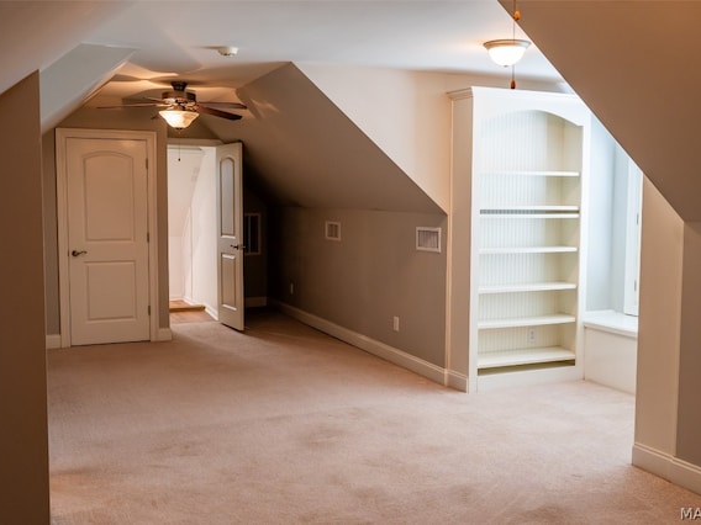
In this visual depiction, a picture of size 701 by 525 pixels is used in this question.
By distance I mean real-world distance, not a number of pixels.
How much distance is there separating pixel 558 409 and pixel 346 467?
73.3 inches

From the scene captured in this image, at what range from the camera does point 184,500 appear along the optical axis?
141 inches

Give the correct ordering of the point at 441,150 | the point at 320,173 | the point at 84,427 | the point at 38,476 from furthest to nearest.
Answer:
the point at 320,173
the point at 441,150
the point at 84,427
the point at 38,476

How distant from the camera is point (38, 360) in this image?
274 centimetres

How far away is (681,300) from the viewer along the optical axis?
3.68 metres

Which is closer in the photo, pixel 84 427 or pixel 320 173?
pixel 84 427

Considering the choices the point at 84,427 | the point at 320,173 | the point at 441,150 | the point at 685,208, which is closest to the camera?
the point at 685,208

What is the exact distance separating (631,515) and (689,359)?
33.3 inches

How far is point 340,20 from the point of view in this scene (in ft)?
13.0

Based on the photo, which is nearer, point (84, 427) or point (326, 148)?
point (84, 427)

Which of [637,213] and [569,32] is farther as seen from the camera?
[637,213]

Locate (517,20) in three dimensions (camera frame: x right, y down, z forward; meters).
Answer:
(0.71, -1.03, 3.06)

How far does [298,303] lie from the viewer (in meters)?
8.89

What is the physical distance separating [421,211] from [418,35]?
6.34ft

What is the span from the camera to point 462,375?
5551 mm

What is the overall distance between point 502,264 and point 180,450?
2958 mm

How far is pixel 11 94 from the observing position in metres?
2.66

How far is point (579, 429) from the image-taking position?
467 cm

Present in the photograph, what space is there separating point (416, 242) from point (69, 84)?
2931 millimetres

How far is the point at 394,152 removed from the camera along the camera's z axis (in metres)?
5.52

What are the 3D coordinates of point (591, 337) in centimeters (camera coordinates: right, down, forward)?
(197, 61, 589)

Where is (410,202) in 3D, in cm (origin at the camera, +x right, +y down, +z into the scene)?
(50, -50, 599)

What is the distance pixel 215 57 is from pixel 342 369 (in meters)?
2.77
